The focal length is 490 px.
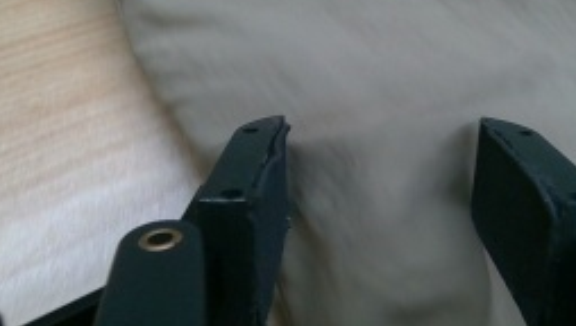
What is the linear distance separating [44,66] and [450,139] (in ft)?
0.37

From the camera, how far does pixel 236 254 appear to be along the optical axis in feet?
0.25

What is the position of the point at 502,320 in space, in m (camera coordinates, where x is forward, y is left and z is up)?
(0.095, -0.042, -0.031)

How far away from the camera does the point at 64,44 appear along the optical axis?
148mm

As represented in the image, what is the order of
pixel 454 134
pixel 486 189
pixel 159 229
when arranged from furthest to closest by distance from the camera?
pixel 454 134 → pixel 486 189 → pixel 159 229

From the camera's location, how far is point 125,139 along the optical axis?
0.447 ft

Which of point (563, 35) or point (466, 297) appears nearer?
point (466, 297)

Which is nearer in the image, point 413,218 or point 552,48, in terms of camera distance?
point 413,218

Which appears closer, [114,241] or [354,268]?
[354,268]

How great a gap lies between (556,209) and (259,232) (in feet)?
0.15

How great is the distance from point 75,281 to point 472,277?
0.289ft

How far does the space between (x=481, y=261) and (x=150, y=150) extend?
0.09 metres

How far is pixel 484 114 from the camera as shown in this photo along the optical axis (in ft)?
0.42

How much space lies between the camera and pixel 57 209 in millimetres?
126

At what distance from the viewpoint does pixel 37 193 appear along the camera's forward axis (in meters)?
0.13

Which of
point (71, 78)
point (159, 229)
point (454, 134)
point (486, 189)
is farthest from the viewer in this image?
point (71, 78)

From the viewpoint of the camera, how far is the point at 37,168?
13.0 cm

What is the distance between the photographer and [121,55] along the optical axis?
14.4 cm

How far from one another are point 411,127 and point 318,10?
53 mm

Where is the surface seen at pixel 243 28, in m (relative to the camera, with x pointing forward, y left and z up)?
(0.135, 0.012, 0.037)

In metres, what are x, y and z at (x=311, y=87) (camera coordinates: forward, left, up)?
(0.124, -0.006, 0.019)

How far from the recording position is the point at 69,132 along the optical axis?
135 mm

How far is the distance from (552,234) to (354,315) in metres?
0.04
